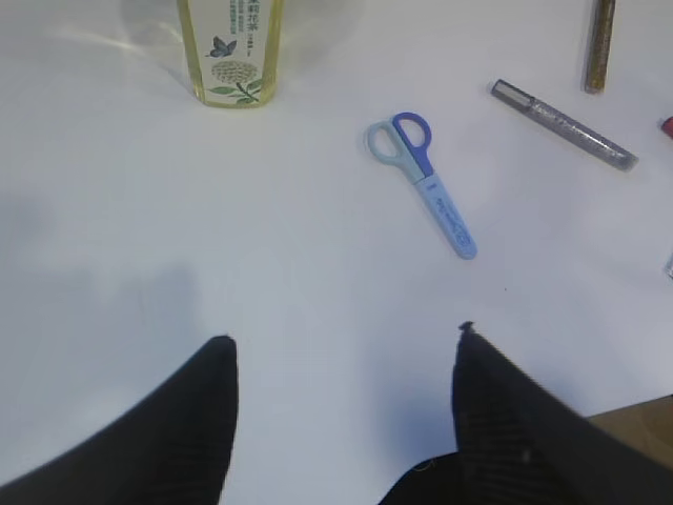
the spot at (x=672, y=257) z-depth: 41 cm
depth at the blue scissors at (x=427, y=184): 38 cm
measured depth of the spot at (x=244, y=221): 36 cm
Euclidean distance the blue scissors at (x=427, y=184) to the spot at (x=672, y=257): 21 cm
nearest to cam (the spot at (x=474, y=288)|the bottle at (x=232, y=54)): The bottle at (x=232, y=54)
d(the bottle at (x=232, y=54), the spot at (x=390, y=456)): 27 cm
